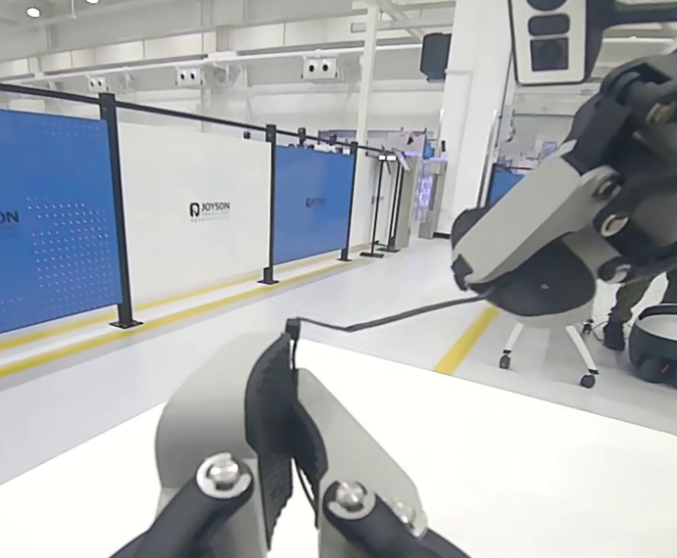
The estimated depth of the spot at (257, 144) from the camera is 342 centimeters.
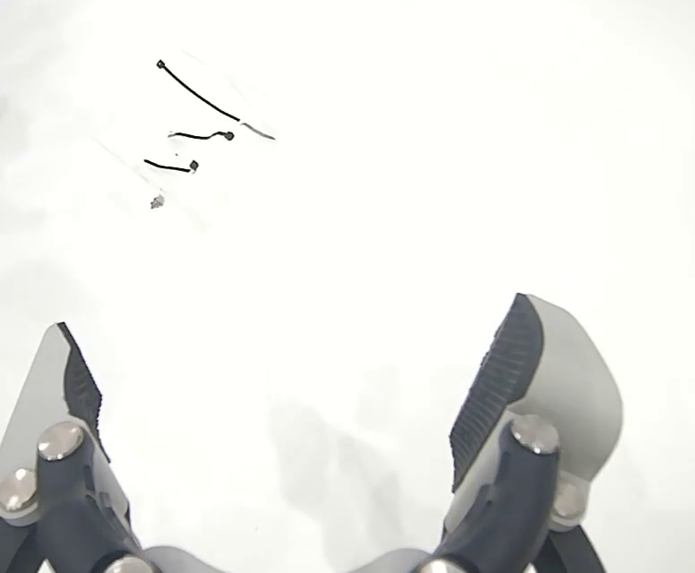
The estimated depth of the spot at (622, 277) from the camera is 24 centimeters.
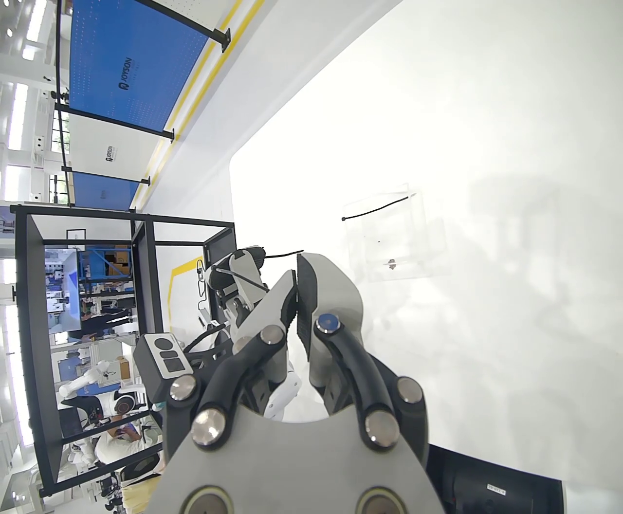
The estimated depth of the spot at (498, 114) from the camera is 24 centimeters.
